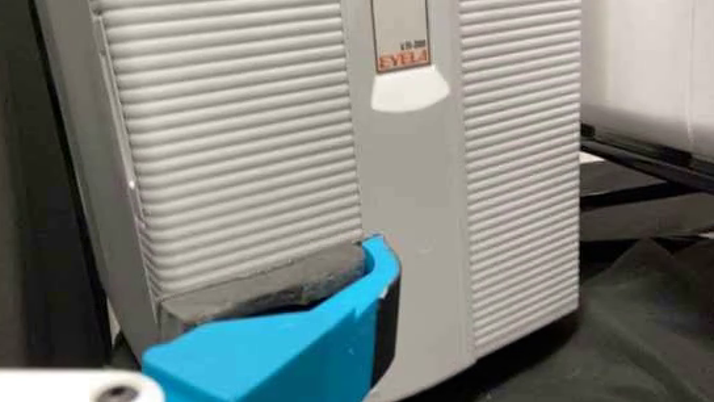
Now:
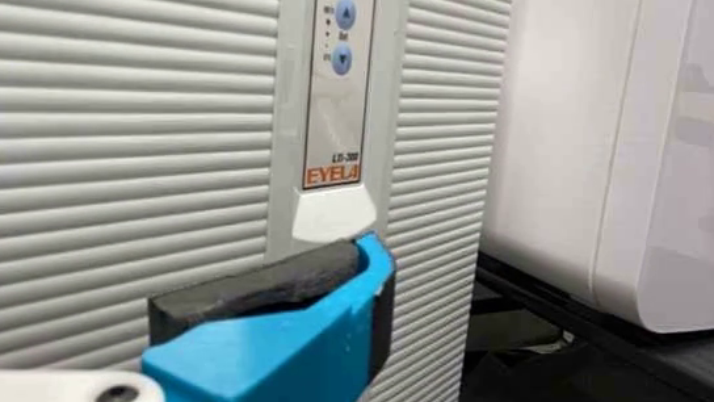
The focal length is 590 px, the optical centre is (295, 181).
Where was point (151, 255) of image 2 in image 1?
[265, 125]
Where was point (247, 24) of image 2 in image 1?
out of view
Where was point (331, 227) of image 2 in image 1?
[407, 102]
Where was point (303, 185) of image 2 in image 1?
[377, 69]
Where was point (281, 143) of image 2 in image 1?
[352, 40]
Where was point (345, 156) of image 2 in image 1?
[413, 44]
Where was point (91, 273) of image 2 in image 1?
[227, 138]
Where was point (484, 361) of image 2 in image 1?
[637, 241]
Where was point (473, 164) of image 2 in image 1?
[555, 39]
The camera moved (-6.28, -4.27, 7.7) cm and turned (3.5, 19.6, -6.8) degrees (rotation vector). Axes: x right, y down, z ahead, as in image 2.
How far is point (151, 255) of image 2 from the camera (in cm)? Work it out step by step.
Match in image 1: (265, 125)
Lens distortion: small
Corrected for the turn = (265, 125) rotated by (-3.5, -19.6, 6.8) degrees = (57, 142)
Shift in y = 142 - 255 = -113 px
Pixels from centre = 142 - 181 = -39 px
Depth = (focal length * move down - pixels from centre * move ahead) / shift = (590 * (-4.27) - (-39) * 7.7) / (-113) = (-2519.3 - (-300.3)) / (-113) = -2219 / (-113) = 19.6 cm
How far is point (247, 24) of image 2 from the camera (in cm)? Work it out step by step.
Match in image 1: out of view, so can't triangulate
Depth by eye ≈ 20.6 cm
